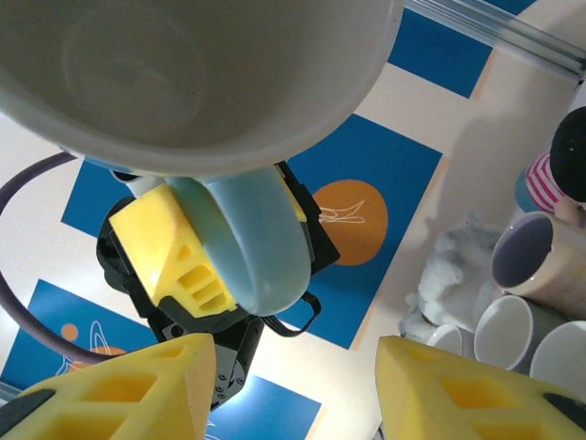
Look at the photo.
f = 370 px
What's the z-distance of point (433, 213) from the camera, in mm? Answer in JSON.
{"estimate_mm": 688}
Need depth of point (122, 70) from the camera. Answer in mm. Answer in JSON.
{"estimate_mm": 131}
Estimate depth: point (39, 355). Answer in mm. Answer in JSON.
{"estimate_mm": 736}
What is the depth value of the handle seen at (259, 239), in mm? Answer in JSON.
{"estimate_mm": 80}
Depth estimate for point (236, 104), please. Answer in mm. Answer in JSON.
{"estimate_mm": 119}
